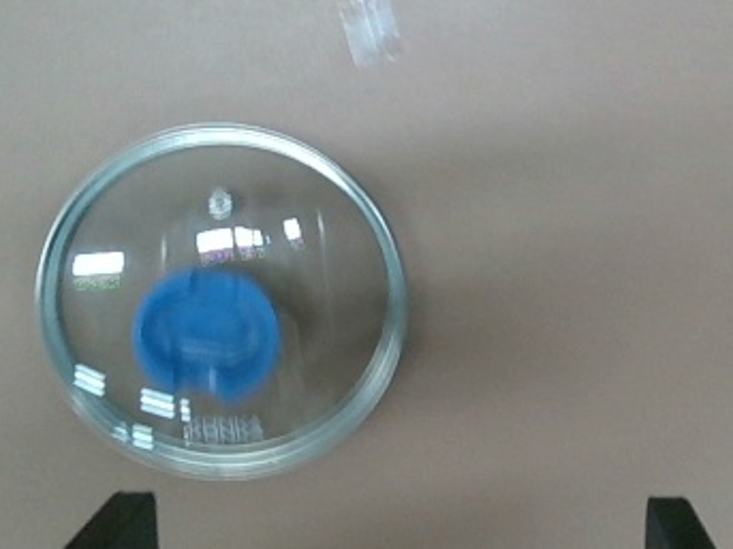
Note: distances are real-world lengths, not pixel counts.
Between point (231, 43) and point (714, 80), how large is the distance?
237mm

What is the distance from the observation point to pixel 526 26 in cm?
38.5

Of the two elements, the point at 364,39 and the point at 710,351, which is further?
the point at 710,351

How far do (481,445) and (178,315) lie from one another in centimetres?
17.5

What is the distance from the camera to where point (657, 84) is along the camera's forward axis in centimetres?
39.2

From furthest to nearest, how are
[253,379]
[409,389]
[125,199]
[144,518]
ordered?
1. [409,389]
2. [125,199]
3. [253,379]
4. [144,518]

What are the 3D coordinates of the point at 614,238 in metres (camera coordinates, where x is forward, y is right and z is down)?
(0.412, 0.127, -0.018)

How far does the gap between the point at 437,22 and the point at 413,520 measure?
0.847 ft

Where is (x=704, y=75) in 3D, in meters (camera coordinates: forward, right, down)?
(0.391, 0.168, -0.099)

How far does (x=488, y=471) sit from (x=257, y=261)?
164 millimetres

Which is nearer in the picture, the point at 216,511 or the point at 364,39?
the point at 364,39

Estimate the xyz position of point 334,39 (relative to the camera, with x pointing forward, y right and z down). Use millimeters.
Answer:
(386, -15, -111)

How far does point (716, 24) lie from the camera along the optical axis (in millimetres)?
385

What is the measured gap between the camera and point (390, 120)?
396mm

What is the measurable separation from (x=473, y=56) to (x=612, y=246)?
0.394ft

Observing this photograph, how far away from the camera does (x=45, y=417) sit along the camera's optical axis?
0.433 metres

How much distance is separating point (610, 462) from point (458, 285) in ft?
0.429

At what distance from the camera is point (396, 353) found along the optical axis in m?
0.421

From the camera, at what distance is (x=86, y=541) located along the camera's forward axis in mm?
139

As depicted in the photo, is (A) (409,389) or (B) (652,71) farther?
(A) (409,389)

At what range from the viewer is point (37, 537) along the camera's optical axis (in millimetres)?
450

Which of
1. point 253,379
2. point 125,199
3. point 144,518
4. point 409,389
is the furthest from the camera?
point 409,389

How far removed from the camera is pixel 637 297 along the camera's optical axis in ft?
1.380
